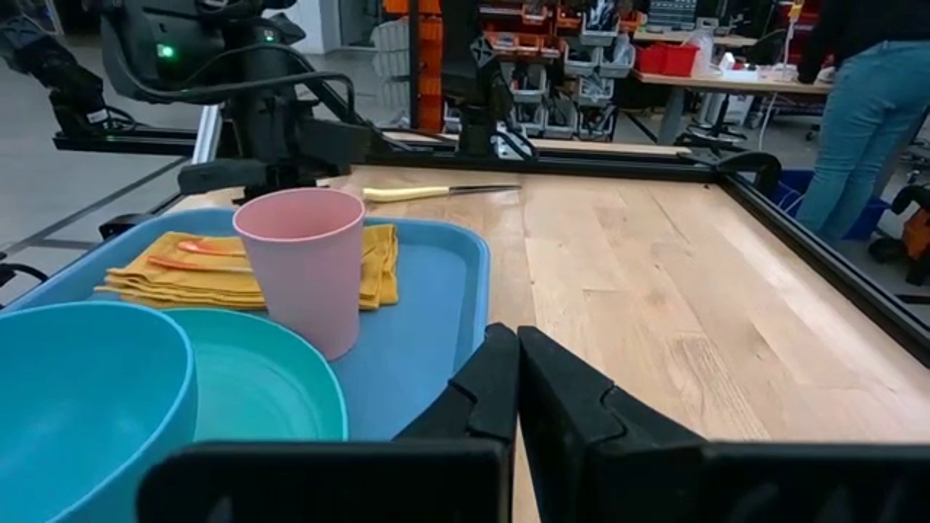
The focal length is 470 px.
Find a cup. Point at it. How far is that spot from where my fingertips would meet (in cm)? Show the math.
Where the fingertips would meet: at (512, 345), depth ≈ 10.9 cm
Cup: at (298, 224), depth ≈ 35.4 cm
Ahead = object depth - fingertip depth = 35.4 - 10.9 = 24.5 cm
Right of the fingertips ≈ -13.7 cm
Down from the fingertips ≈ -4.9 cm
Total distance = √(ahead² + right² + down²) = √(24.5² + (-13.7)² + (-4.9)²) = 28.5 cm
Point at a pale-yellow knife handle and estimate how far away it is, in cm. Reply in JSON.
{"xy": [375, 195], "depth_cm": 60.8}
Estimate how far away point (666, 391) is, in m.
0.341
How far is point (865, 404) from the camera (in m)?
0.336
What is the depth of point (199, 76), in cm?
36.1
